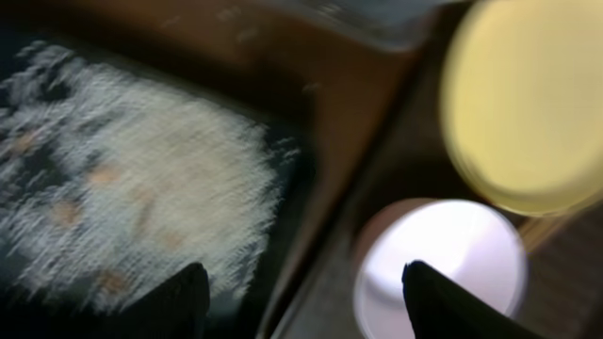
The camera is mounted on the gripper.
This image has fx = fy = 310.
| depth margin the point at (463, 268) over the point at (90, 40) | 7.0 cm. |
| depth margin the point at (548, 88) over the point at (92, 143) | 4.7 cm. |
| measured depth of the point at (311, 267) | 23.6 cm. |
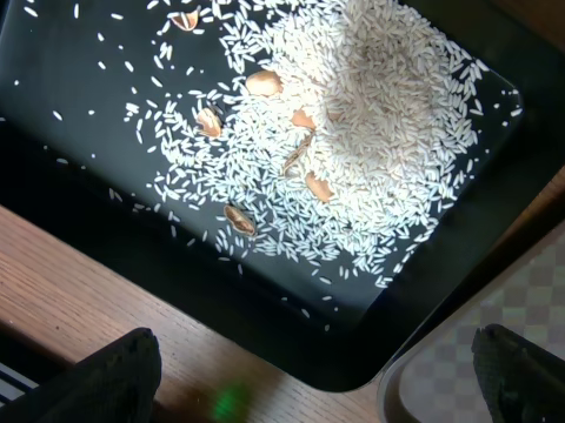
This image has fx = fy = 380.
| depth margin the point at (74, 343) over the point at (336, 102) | 9.0 cm. |
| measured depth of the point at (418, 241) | 20.3 cm. |
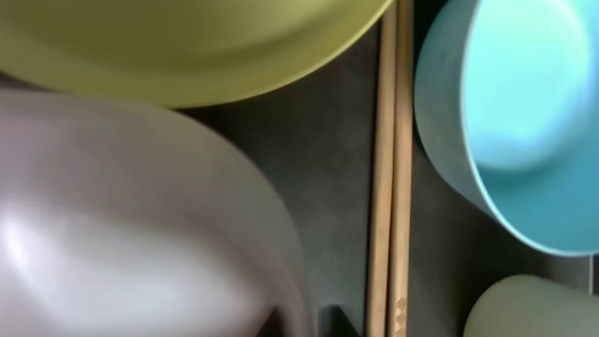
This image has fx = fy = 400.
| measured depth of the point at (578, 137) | 18.5 cm. |
